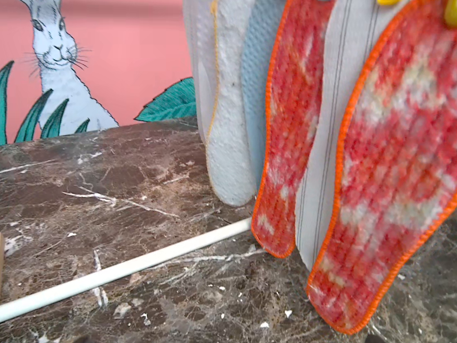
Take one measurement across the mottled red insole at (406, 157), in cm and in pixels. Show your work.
True span ~ 21.1 cm
Edges: (349, 333), (448, 28)
Apparent span = sqrt((448 - 349)**2 + (333 - 28)**2) = 321 px
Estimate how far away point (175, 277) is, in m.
0.300
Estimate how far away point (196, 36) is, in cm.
30.8
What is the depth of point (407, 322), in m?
0.278
